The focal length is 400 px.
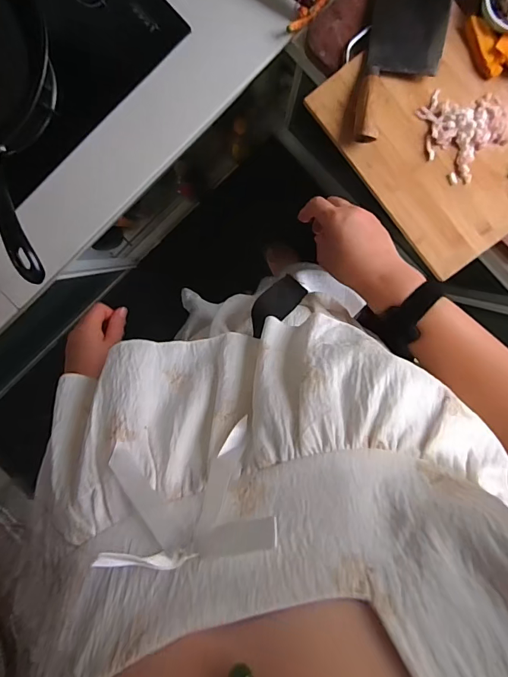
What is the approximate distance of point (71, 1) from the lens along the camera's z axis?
20.35 inches

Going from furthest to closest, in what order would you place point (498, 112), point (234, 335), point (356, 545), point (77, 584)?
point (498, 112) → point (234, 335) → point (77, 584) → point (356, 545)

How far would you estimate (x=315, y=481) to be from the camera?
0.704 feet

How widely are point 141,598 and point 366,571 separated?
0.098 m

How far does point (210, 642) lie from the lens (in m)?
0.171

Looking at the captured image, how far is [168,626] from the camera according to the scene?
0.180m

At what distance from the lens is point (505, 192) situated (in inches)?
22.68

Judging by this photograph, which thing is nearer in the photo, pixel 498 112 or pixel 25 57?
pixel 25 57

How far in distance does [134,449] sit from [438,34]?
651 mm

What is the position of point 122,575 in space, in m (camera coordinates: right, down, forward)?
(-0.063, 0.109, 0.205)

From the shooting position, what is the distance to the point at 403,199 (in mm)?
582

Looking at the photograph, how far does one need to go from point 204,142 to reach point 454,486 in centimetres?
114.2

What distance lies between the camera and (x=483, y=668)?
15.3 cm

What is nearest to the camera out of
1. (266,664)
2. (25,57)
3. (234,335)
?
(266,664)

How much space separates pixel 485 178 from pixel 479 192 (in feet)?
0.069

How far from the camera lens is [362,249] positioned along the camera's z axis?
0.387 metres

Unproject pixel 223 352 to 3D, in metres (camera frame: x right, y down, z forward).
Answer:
(-0.025, 0.007, 0.317)

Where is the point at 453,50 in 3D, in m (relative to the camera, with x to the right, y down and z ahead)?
(0.280, -0.411, 0.529)

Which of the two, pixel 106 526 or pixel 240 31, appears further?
pixel 240 31

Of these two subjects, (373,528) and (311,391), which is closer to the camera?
(373,528)

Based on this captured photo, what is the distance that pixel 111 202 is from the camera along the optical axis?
2.101 ft

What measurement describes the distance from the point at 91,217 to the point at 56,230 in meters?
0.061

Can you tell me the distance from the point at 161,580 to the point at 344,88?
1.979 ft
